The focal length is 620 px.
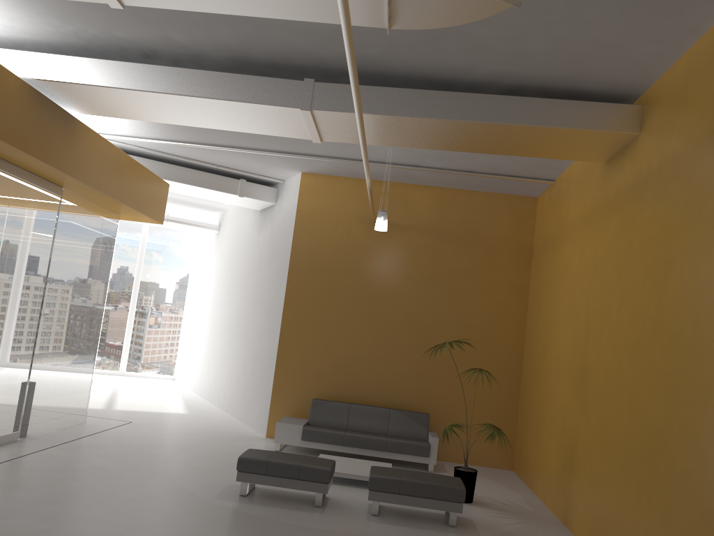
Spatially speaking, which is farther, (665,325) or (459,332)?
(459,332)

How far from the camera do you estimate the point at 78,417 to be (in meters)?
9.29

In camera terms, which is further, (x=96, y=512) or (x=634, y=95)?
(x=634, y=95)

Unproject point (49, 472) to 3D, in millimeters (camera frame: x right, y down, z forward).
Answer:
(-3249, 2165, 6540)

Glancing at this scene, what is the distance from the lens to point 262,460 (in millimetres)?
6547

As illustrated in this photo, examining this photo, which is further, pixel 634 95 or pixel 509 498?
pixel 509 498

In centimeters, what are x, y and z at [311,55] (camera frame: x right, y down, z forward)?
(-45, -210, 612)

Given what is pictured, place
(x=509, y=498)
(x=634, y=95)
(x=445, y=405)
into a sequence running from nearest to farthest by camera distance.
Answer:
(x=634, y=95)
(x=509, y=498)
(x=445, y=405)

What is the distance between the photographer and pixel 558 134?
6.24 m

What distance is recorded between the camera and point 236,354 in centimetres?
1241

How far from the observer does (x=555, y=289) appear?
8.57m

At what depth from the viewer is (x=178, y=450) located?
8.39 meters

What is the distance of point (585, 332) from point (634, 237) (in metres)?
1.55

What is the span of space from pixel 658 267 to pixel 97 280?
25.3ft

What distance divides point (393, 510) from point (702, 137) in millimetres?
4711

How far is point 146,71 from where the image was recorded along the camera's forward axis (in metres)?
6.37

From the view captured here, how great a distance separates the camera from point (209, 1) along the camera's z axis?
4546 mm

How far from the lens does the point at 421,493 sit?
6.38m

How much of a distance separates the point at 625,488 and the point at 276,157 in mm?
6890

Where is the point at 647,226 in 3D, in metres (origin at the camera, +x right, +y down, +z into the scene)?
(2.62, -0.37, 5.58)

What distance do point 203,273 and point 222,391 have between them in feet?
14.3

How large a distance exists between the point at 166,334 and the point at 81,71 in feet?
39.0

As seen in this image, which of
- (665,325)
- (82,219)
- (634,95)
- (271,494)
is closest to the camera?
(665,325)
